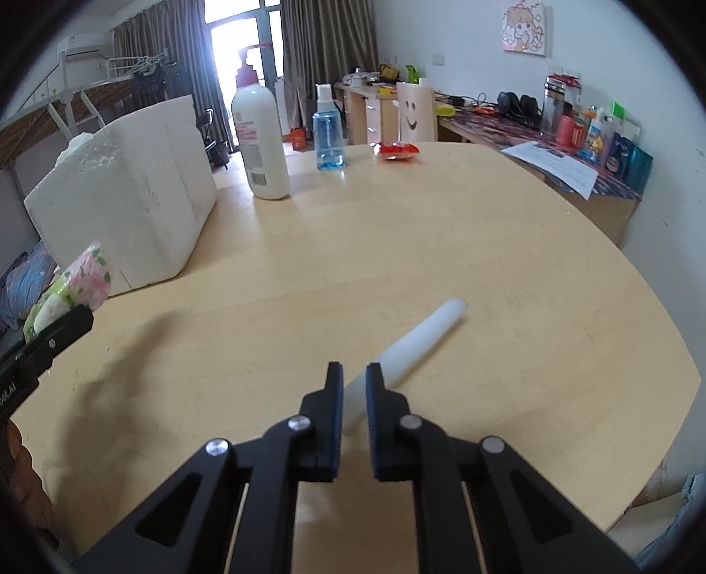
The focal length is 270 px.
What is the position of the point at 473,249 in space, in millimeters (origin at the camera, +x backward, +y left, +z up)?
(-223, -107, 47)

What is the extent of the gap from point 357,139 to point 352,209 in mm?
2313

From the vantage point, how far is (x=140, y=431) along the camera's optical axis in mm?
124

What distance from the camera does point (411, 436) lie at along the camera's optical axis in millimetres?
70

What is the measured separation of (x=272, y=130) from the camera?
9.31 inches

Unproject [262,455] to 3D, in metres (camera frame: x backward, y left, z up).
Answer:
(-0.061, 0.024, -0.041)

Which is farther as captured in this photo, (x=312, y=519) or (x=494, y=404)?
(x=494, y=404)

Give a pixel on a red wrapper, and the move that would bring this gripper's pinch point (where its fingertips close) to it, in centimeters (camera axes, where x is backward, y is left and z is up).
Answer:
(397,151), offset (-22.2, -6.4, 25.7)

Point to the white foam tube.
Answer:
[419,340]

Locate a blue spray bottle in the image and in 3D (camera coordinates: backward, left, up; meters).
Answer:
(328, 132), at (-0.320, 0.034, 0.232)

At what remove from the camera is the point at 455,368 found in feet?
0.49

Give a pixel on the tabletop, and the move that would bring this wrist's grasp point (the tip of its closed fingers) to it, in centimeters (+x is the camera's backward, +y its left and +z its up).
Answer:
(441, 247), offset (-9.6, -7.6, 8.4)

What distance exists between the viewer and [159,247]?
192 mm

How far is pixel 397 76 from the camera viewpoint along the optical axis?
1.92m

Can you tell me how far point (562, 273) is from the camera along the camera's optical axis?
0.647ft

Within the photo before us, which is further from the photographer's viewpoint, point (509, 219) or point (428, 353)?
point (509, 219)

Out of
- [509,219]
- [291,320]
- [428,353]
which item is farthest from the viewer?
[509,219]

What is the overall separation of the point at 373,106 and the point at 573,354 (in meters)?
1.72

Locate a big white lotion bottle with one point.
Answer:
(260,141)

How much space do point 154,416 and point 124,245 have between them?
0.15m

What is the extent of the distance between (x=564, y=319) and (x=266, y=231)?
0.929 ft

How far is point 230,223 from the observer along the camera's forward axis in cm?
27.7
